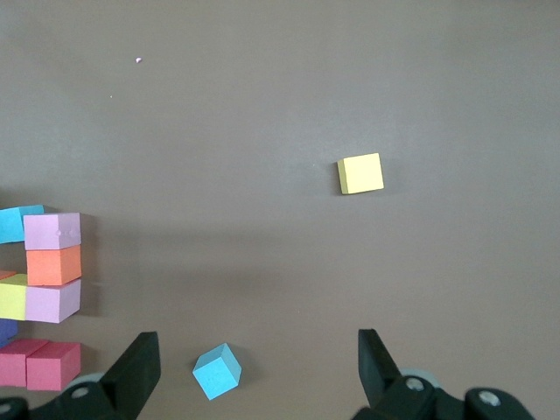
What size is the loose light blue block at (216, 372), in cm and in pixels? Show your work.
Physical span ≈ 7.8 cm
Endpoints: (198, 383), (237, 360)
Span in pixels = √((237 − 198)² + (383 − 360)²) = 45 px
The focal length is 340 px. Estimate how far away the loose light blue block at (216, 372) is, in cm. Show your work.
Distance = focal length × physical span / span in pixels = 340 × 7.8 / 45 = 58.9 cm
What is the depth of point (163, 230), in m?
0.63
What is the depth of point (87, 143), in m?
0.62
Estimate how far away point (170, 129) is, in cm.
61.3
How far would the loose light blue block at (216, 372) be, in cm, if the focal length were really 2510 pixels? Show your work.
Distance = focal length × physical span / span in pixels = 2510 × 7.8 / 45 = 435.1 cm
